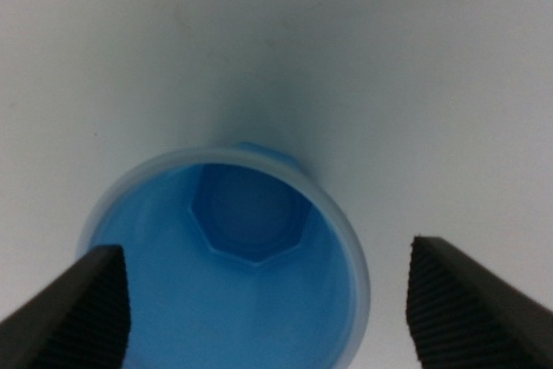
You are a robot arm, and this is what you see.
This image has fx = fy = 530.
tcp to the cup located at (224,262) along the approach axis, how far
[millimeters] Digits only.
65
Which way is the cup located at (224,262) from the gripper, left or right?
left
